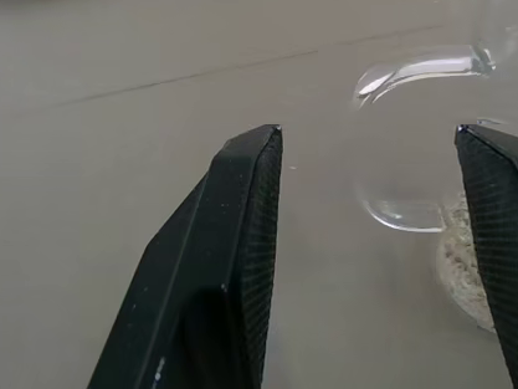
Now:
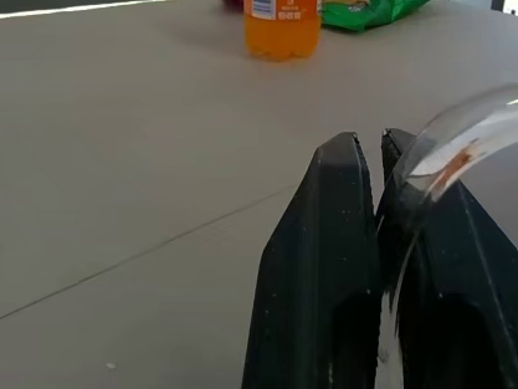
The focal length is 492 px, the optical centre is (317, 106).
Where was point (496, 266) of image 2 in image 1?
on the gripper
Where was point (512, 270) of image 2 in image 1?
on the gripper
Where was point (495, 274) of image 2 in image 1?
on the gripper
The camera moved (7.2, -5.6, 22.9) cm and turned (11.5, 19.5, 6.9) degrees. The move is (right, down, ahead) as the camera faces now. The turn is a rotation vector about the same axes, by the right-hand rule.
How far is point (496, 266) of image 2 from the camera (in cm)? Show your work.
Match in image 1: it moves with the camera, so can't triangulate
Depth by eye ≈ 6.3 cm
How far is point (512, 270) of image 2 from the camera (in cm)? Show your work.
Match in image 1: it moves with the camera, so can't triangulate
Depth by eye ≈ 6.3 cm
